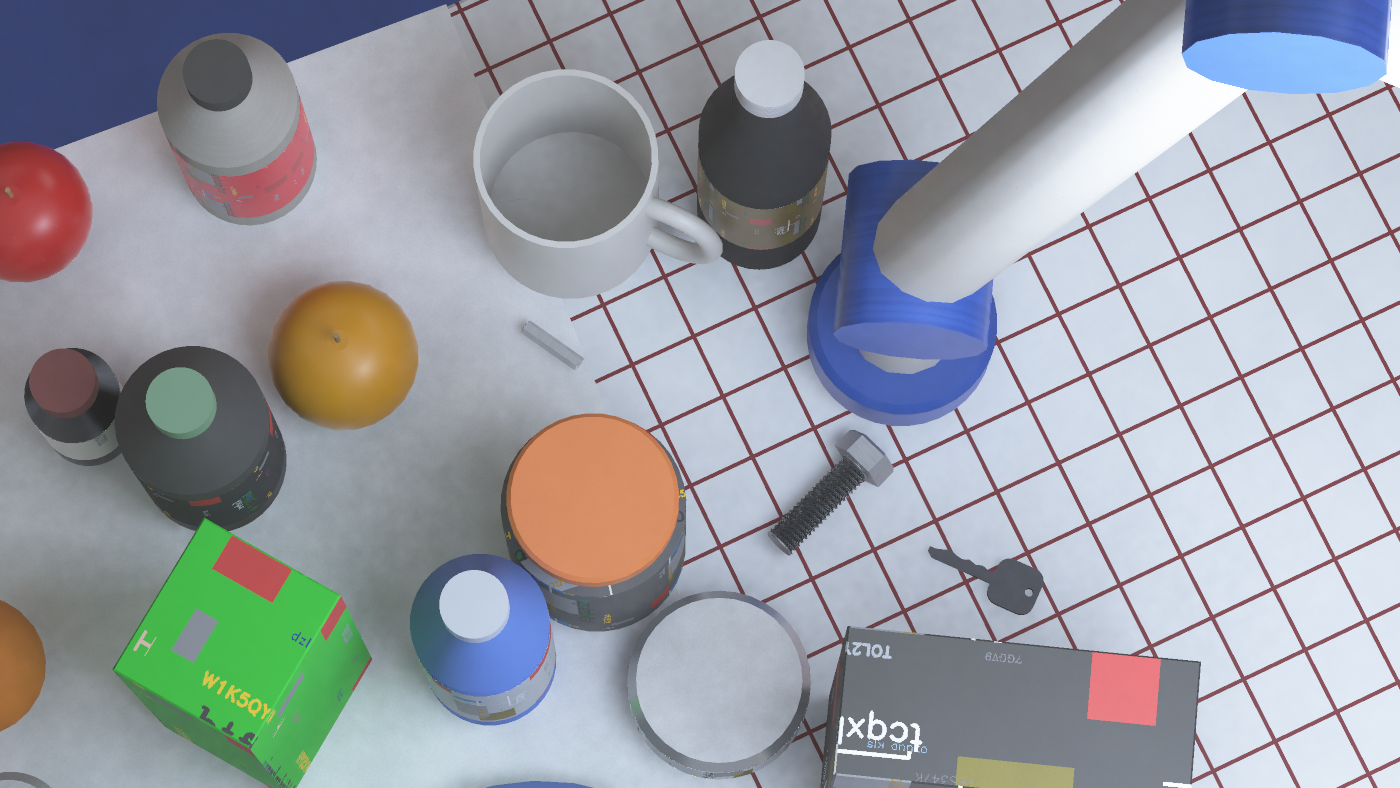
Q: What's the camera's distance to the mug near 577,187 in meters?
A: 2.00 m
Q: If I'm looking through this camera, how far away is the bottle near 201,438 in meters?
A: 1.85 m
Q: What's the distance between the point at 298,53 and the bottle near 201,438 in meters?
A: 1.10 m
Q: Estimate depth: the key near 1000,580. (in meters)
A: 1.96 m
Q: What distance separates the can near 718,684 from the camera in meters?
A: 1.92 m
